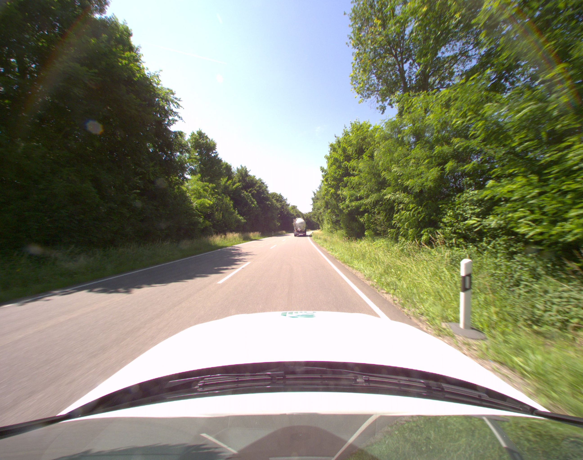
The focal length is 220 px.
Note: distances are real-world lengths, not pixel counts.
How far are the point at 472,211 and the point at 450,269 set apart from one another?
2118 mm

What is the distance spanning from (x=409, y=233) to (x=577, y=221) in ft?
20.2

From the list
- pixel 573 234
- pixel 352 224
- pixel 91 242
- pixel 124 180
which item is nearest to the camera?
pixel 573 234

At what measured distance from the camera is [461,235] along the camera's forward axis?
7.78 m

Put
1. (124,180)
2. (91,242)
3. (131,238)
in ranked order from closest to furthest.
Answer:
(91,242) < (124,180) < (131,238)

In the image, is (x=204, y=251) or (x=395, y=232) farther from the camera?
(x=204, y=251)

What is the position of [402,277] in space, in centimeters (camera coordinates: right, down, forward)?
(318, 144, 648)

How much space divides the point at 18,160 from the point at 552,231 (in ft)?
53.0

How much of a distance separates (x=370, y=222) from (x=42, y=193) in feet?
60.3

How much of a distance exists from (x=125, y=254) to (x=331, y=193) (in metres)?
17.9

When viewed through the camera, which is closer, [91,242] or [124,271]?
[124,271]

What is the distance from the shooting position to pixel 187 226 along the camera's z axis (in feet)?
66.8

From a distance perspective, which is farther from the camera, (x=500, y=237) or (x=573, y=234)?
(x=500, y=237)

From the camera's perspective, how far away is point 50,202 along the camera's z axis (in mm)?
9570

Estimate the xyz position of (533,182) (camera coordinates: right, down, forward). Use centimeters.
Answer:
(480, -93, 439)

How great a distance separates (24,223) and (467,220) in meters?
16.5

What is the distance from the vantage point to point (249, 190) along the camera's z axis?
48.3 m

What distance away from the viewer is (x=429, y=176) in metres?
8.17

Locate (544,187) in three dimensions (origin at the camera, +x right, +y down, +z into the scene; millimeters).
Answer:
(5408, -889, 4736)

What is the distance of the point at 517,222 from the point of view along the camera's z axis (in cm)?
528

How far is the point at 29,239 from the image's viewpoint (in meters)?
8.96

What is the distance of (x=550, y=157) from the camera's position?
4.57 metres

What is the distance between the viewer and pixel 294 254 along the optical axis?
1372cm
